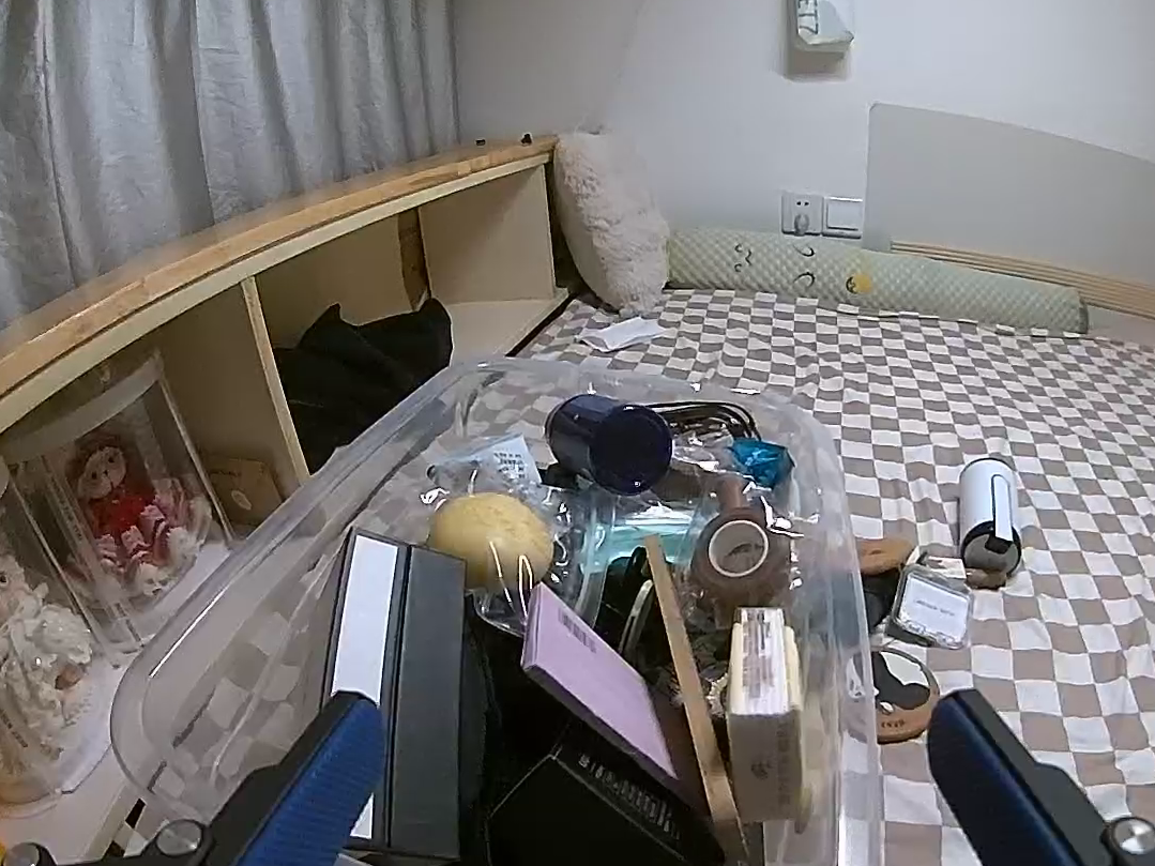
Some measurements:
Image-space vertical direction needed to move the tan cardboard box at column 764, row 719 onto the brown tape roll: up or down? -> Up
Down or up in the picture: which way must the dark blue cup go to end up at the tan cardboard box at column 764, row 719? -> Down
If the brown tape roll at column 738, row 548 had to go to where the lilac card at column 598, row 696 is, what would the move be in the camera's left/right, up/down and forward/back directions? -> 6.2 centimeters to the left, 4.6 centimeters down, 10.6 centimeters back
